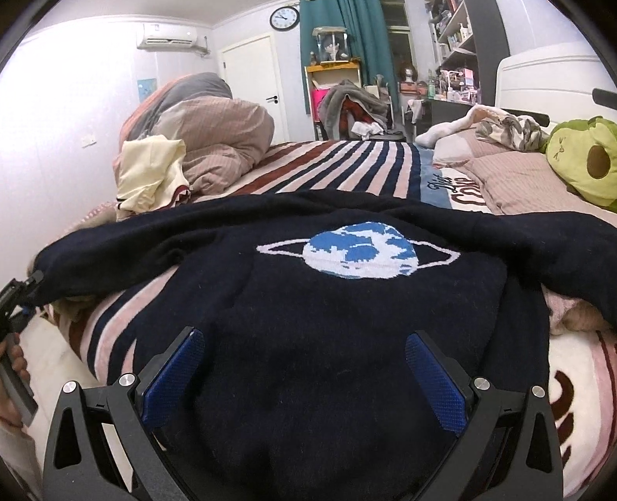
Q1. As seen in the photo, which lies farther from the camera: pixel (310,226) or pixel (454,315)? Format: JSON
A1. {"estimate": "pixel (310,226)"}

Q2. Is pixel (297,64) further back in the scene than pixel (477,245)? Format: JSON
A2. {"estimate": true}

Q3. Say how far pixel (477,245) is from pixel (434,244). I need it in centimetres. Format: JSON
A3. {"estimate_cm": 6.2}

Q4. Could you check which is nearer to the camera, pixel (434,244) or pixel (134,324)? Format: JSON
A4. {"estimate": "pixel (134,324)"}

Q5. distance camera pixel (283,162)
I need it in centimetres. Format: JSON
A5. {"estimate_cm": 89.5}

